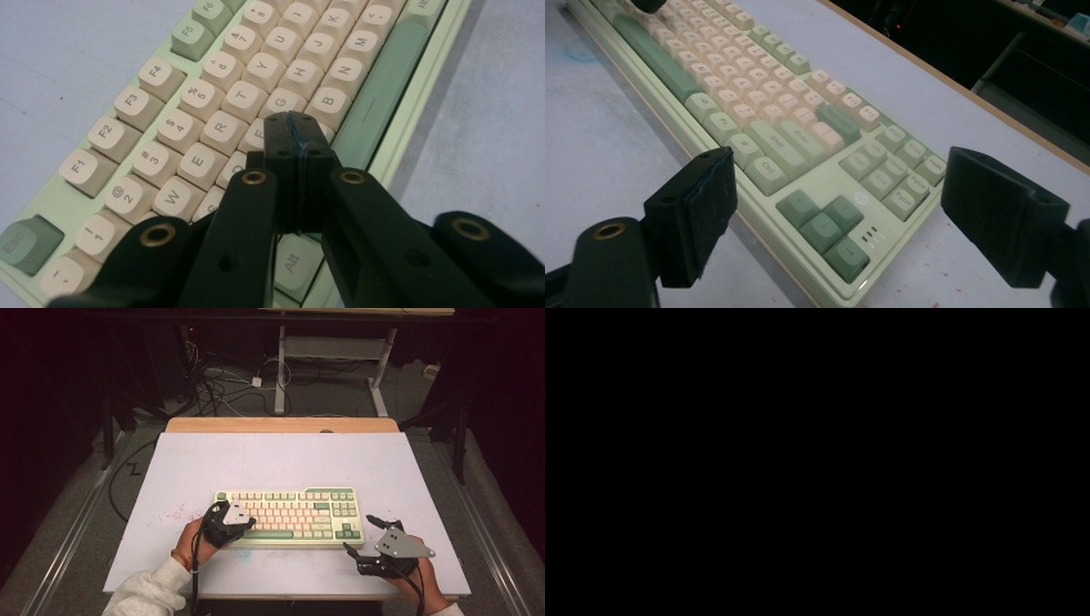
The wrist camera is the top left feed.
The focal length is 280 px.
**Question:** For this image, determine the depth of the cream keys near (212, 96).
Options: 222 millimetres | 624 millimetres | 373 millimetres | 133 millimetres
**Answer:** 133 millimetres

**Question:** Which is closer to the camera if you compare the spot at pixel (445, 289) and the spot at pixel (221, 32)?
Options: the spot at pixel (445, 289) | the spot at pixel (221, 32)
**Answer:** the spot at pixel (445, 289)

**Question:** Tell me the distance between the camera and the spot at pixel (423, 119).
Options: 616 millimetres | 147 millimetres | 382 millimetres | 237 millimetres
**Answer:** 147 millimetres

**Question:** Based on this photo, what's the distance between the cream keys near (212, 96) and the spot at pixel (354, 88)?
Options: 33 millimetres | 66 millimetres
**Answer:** 66 millimetres

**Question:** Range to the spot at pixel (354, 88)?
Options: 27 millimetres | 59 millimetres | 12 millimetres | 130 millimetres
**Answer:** 130 millimetres

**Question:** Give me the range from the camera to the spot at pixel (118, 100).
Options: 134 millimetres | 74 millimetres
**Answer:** 134 millimetres

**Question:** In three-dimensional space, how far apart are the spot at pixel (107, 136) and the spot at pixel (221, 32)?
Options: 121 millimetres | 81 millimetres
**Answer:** 81 millimetres

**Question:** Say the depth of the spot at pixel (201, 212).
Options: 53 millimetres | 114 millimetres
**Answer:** 114 millimetres

